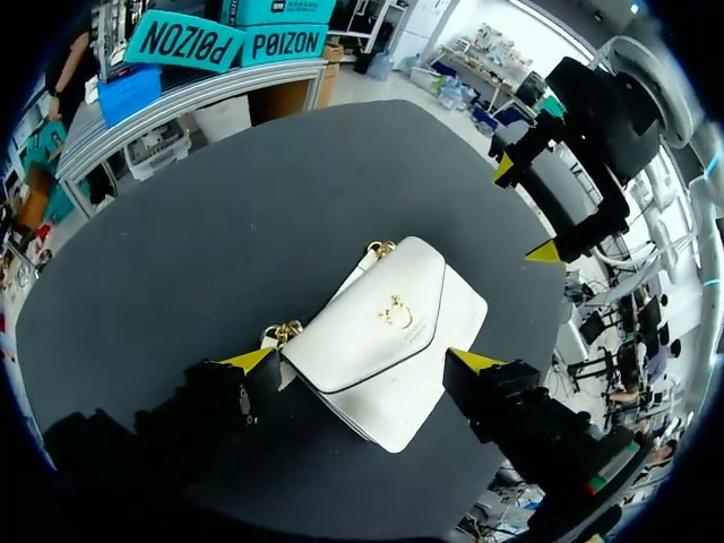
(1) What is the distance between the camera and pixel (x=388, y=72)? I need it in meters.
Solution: 2.498 m
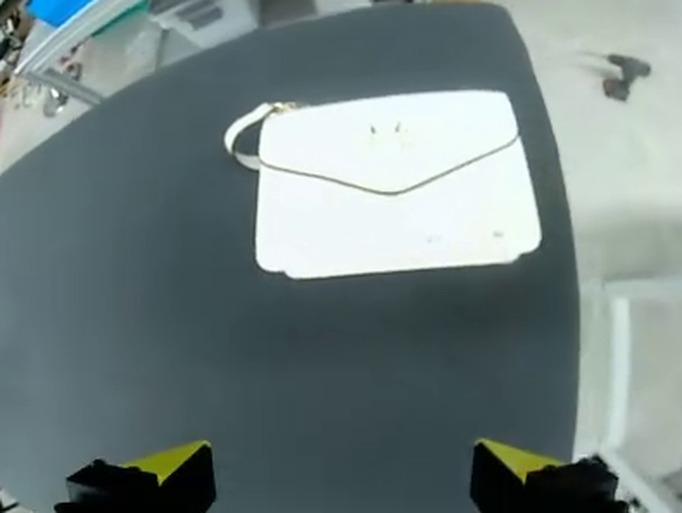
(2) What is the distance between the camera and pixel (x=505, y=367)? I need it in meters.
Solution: 0.268 m
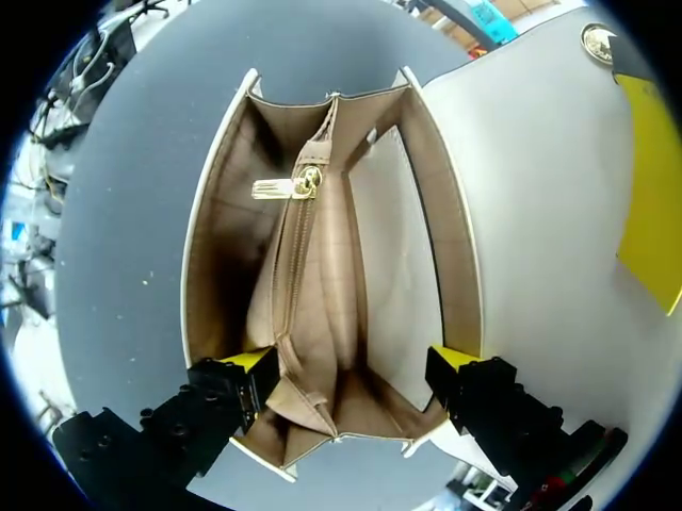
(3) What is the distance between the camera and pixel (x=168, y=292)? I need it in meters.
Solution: 0.133 m
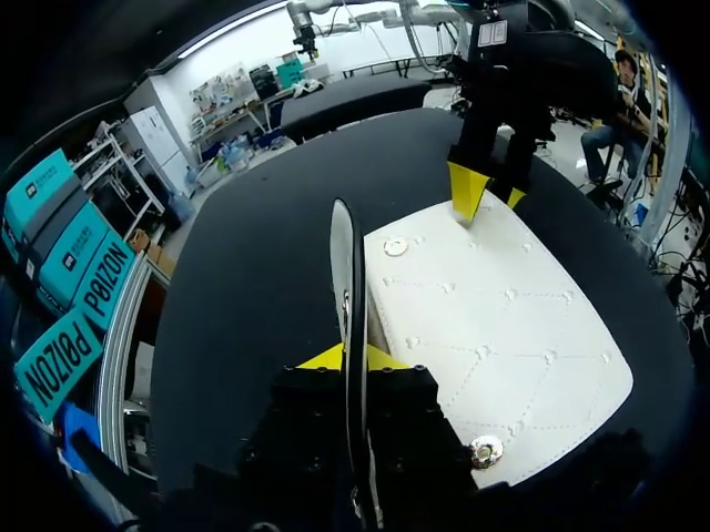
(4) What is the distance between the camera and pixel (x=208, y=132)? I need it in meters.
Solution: 3.143 m
